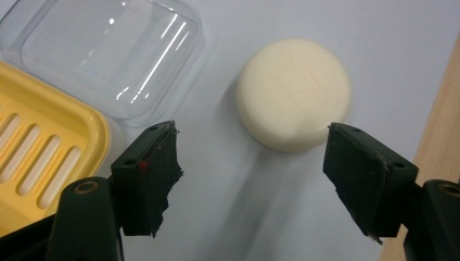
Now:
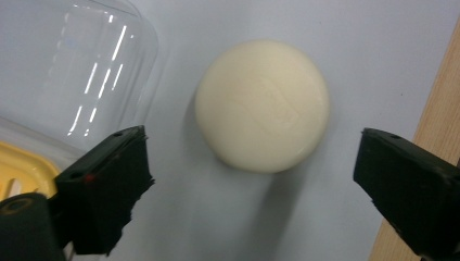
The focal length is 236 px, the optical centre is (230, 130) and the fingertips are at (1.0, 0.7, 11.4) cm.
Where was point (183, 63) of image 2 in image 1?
[228, 57]
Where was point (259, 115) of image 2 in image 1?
[295, 91]
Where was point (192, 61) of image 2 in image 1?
[235, 56]
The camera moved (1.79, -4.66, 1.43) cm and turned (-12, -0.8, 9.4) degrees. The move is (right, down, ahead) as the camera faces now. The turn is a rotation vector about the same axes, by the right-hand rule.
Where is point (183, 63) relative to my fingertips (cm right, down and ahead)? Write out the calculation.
Same point in image 1: (228, 57)
Lens distortion: small
With the camera's turn undone = (228, 57) rotated by (12, 0.8, -9.4) degrees = (214, 0)
Shift in y = 0 - 63 = -63 px
Pixels from centre = 0 - 130 = -130 px
Depth = (focal length * move down - pixels from centre * move ahead) / shift = (236 * (-4.66) - (-130) * 1.43) / (-63) = (-1099.76 - (-185.9)) / (-63) = -913.86 / (-63) = 14.5 cm
Right of the camera = (x - centre x) * depth / focal length = (183 - 230) * 14.5 / 236 = -2.9 cm
Down from the camera = (y - centre y) * depth / focal length = (63 - 130) * 14.5 / 236 = -4.1 cm
Offset = (right, down, depth) - fingertips = (-2.9, -4.1, 14.5) - (1.0, 0.7, 11.4) = (-3.9, -4.8, 3.1) cm
Between the fingers? no
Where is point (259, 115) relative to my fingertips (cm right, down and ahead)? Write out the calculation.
Same point in image 1: (295, 91)
Lens distortion: small
With the camera's turn undone = (295, 91) rotated by (12, 0.8, -9.4) degrees = (291, 26)
Shift in y = 26 - 115 = -89 px
Pixels from centre = 26 - 130 = -104 px
Depth = (focal length * move down - pixels from centre * move ahead) / shift = (236 * (-4.66) - (-104) * 1.43) / (-89) = (-1099.76 - (-148.72)) / (-89) = -951.04 / (-89) = 10.7 cm
Right of the camera = (x - centre x) * depth / focal length = (259 - 230) * 10.7 / 236 = 1.3 cm
Down from the camera = (y - centre y) * depth / focal length = (115 - 130) * 10.7 / 236 = -0.7 cm
Offset = (right, down, depth) - fingertips = (1.3, -0.7, 10.7) - (1.0, 0.7, 11.4) = (0.3, -1.4, -0.7) cm
Between the fingers? maybe
